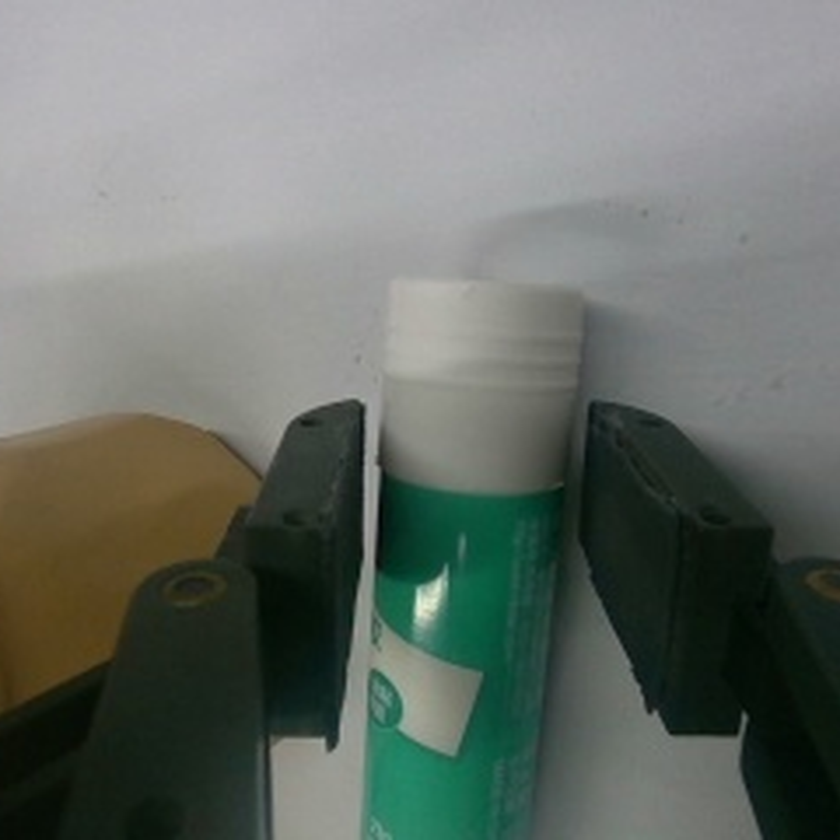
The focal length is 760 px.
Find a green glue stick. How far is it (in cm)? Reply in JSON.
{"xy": [484, 337], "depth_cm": 7.9}
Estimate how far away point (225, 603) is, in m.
0.065
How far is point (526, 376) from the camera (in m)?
0.081
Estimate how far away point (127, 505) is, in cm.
11.3
